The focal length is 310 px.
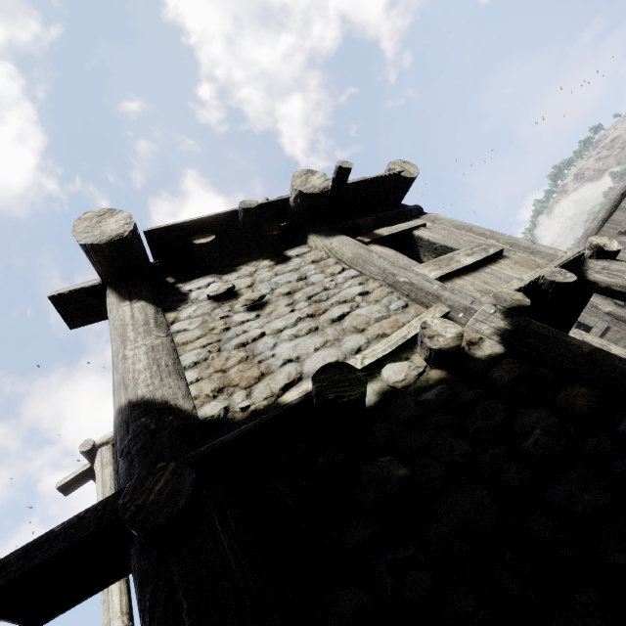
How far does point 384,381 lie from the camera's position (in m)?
2.17

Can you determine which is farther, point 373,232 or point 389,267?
point 373,232

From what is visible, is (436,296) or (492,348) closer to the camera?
(492,348)

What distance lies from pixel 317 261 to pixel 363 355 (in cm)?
195

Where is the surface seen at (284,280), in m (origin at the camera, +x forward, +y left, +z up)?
(3.66, 0.34, 0.38)

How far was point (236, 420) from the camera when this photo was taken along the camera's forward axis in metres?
2.00

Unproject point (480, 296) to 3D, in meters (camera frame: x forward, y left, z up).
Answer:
(3.33, -1.78, 0.17)

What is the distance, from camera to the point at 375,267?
3527 millimetres

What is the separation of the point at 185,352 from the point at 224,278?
4.50 feet

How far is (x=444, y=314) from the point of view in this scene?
2721mm

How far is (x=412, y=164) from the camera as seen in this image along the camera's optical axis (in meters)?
5.65

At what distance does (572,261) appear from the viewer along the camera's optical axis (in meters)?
3.71

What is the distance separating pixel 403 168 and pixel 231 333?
4478 millimetres

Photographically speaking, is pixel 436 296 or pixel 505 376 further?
pixel 436 296

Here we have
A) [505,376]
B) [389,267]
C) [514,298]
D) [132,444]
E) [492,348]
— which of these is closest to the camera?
[132,444]

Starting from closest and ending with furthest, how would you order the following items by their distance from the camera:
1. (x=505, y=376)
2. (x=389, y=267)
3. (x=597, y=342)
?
(x=505, y=376)
(x=389, y=267)
(x=597, y=342)

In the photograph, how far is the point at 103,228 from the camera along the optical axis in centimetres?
312

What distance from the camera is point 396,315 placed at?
290 cm

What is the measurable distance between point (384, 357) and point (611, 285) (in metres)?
3.19

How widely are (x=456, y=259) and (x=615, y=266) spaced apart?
5.63 ft

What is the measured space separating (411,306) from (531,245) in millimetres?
2466

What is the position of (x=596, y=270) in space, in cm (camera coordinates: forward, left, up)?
(367, -332, 50)

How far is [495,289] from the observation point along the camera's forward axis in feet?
11.3
